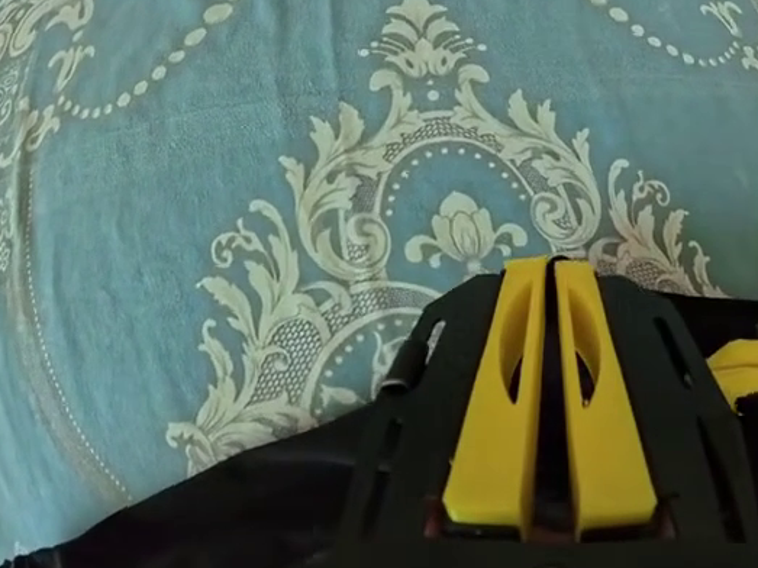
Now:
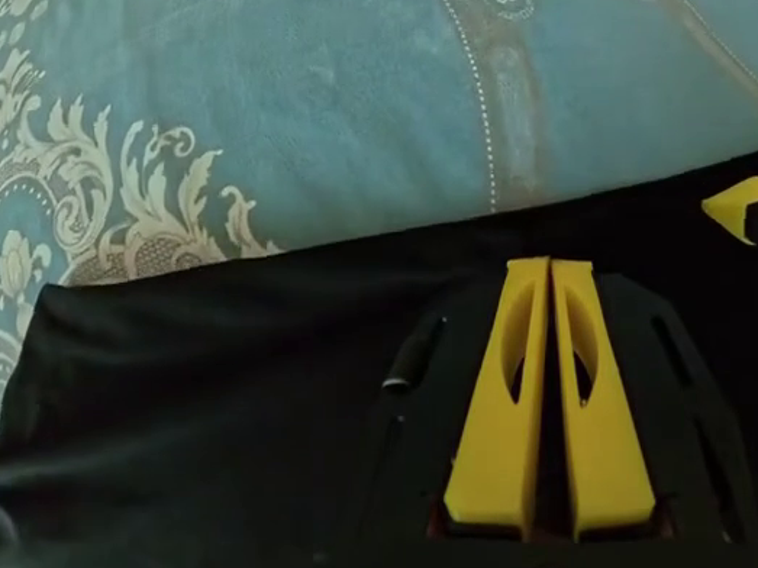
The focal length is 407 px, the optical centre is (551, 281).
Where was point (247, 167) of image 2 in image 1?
[704, 231]
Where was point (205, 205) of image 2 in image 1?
[681, 249]
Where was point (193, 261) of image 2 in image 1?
[673, 287]
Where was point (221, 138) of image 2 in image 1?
[686, 202]
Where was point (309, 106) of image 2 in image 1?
[737, 201]
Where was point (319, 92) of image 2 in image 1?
[741, 192]
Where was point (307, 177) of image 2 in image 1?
[738, 251]
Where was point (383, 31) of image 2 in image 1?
out of view
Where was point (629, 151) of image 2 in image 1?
out of view
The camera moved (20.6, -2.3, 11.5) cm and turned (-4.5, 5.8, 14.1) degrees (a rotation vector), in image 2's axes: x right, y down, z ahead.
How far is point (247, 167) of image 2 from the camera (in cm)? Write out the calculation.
In image 1: (704, 231)
Lens distortion: too large to triangulate
Depth by eye ≈ 15.5 cm
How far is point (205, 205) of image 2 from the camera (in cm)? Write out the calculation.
In image 1: (681, 249)
Lens distortion: too large to triangulate
Depth by eye ≈ 14.5 cm
